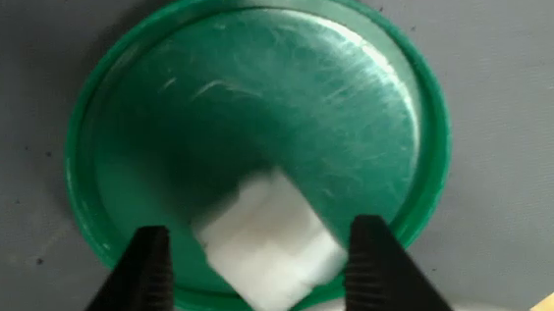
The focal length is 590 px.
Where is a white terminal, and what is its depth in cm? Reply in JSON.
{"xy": [270, 245], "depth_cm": 13.9}
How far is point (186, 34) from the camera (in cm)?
12.8
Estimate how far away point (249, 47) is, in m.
0.130
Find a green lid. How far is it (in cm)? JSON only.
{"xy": [249, 83], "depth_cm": 13.3}
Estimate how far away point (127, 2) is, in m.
0.127
